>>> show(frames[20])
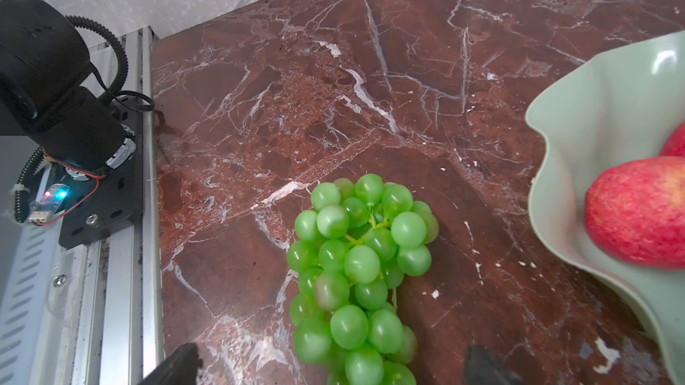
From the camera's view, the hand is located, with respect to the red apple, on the left.
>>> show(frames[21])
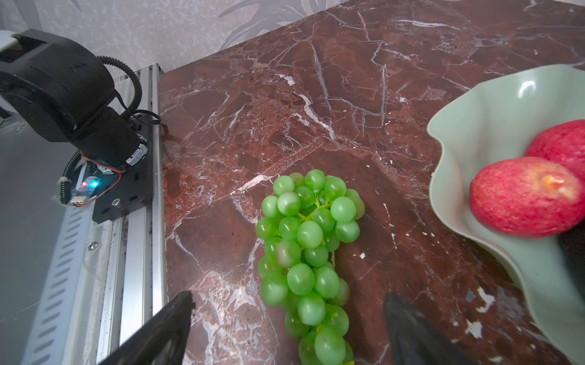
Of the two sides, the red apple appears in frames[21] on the right.
